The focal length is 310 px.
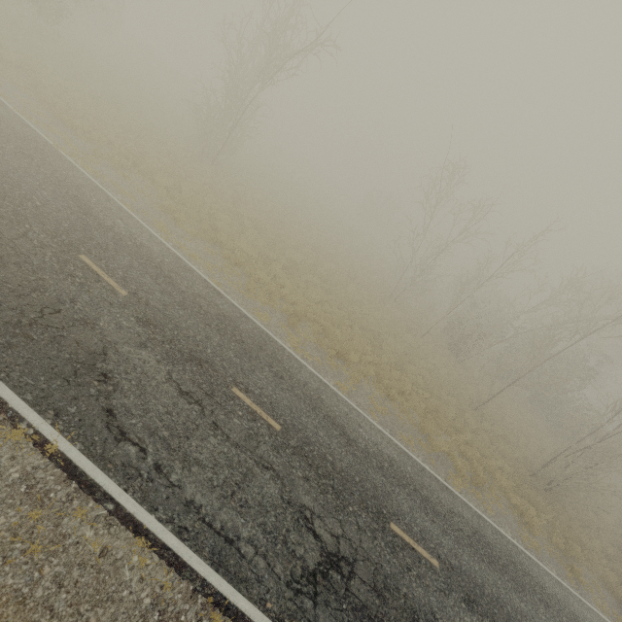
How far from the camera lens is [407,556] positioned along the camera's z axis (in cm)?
831

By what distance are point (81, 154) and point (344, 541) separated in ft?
56.2

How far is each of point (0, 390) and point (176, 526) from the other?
160 inches

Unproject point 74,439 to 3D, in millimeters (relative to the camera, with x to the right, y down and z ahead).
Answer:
(-4405, 2397, 5789)

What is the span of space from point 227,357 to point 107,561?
5.36 metres

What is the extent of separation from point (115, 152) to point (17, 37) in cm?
1248

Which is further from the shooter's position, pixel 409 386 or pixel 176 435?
pixel 409 386

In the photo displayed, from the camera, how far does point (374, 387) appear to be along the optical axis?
47.6 feet

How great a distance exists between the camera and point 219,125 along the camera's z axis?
20.8 meters

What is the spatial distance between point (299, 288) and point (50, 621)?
14.5 m

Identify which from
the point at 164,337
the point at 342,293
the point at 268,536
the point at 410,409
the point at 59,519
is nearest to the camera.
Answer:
the point at 59,519

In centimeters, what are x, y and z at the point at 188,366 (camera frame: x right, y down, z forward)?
(-334, 152, 844)

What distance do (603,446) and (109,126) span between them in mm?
31265

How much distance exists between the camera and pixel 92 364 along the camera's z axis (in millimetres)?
6945

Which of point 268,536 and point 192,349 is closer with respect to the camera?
point 268,536

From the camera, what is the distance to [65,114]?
15.5 metres

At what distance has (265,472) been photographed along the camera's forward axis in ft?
24.8

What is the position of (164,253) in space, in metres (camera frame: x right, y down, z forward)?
(-5.52, -2.18, 11.73)

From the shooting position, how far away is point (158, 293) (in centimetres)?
982

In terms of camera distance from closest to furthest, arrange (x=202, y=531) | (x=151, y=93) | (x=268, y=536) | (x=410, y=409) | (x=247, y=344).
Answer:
1. (x=202, y=531)
2. (x=268, y=536)
3. (x=247, y=344)
4. (x=410, y=409)
5. (x=151, y=93)

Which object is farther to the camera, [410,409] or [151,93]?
[151,93]

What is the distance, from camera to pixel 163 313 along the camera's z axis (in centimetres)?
933

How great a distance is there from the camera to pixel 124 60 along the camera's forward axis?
31.1 metres
